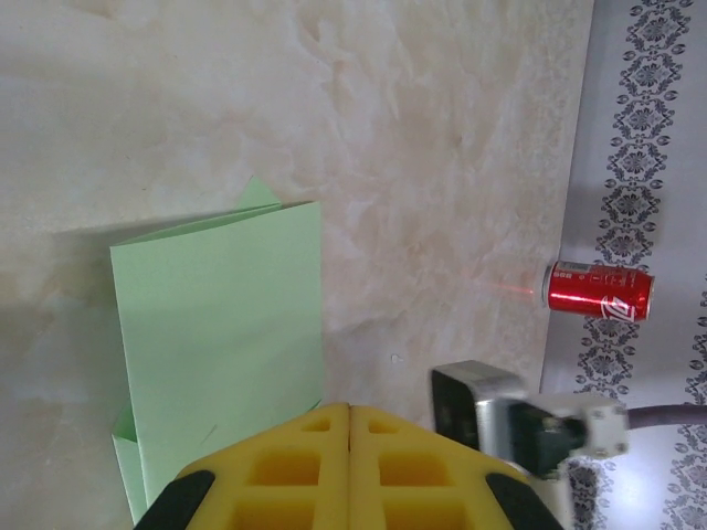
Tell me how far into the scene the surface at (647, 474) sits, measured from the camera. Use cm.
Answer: 61.3
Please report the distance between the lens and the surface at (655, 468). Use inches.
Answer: 23.9
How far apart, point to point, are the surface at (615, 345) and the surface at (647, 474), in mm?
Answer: 186
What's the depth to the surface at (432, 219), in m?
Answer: 0.285
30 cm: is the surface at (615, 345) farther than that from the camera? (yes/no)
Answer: Yes
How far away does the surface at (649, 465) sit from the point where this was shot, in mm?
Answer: 612
